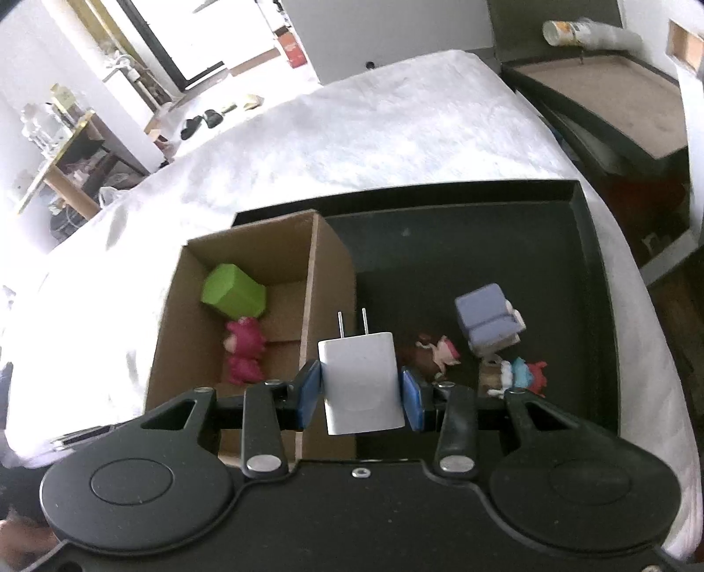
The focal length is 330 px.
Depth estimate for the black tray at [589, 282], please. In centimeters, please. That's 24.7 centimeters.
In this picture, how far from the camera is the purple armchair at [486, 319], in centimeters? Around 22.9 centimeters.
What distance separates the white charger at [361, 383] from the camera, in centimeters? Somewhere near 12.5 centimeters.
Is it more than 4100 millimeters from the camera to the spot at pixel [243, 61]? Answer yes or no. no
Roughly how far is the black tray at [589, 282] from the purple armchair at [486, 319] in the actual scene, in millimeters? It's about 121 millimeters.
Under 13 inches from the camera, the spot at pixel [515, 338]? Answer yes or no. yes
